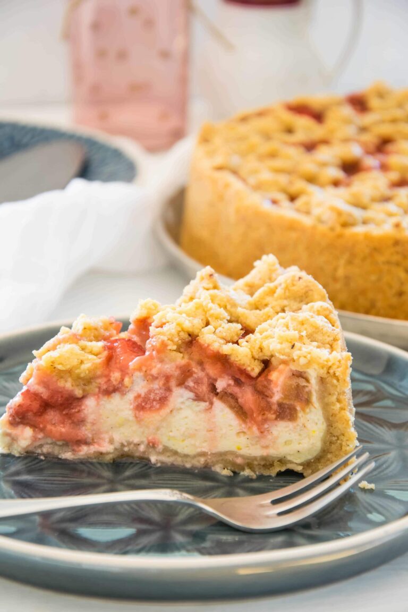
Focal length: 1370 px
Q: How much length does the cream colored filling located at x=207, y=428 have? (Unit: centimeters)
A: About 7.4 cm
